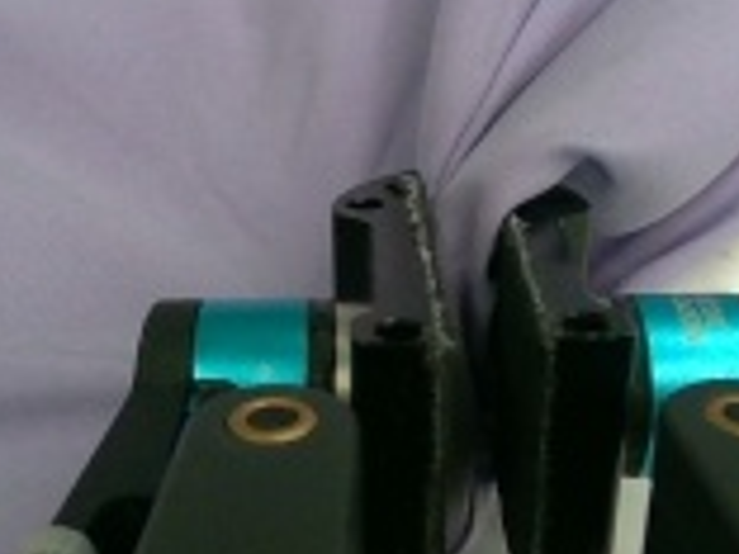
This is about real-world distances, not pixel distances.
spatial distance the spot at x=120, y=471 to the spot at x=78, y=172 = 6.8 centimeters
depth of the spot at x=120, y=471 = 7.7 centimeters
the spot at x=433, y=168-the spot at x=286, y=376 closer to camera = the spot at x=286, y=376
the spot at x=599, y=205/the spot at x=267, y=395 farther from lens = the spot at x=599, y=205
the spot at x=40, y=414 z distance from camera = 11.9 centimeters
